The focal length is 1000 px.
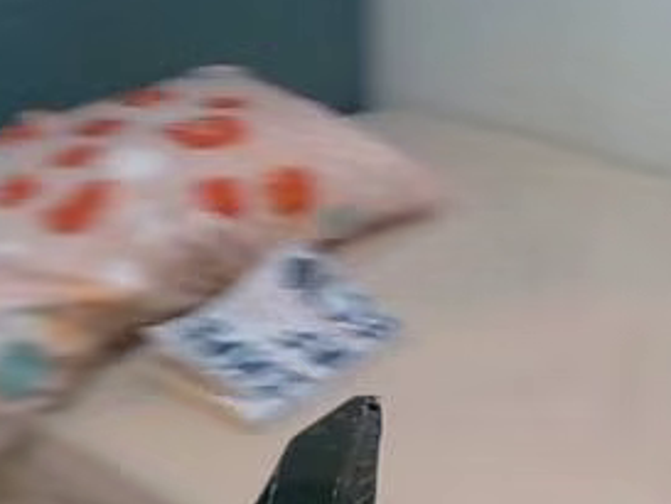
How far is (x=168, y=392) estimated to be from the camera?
88.4 cm

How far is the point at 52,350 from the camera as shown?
2.862 ft

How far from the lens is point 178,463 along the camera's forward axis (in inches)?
31.75

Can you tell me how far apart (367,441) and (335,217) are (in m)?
1.005

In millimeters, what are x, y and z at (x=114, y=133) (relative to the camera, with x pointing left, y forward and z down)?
(221, 1048, -119)

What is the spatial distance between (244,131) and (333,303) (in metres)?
0.238

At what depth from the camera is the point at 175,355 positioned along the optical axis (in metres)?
0.892

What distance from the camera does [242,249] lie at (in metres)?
1.016

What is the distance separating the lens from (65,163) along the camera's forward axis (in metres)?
0.996

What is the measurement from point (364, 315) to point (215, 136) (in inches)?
10.20

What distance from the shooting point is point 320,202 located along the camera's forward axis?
42.78 inches

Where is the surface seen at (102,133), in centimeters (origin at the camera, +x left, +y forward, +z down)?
(23.3, 105.0, -11.9)

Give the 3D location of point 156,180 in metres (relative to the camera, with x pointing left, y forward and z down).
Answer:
(0.169, 0.987, -0.068)

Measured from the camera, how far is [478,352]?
908mm

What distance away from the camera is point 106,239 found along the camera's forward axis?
3.038 feet

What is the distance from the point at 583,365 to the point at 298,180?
37.1cm
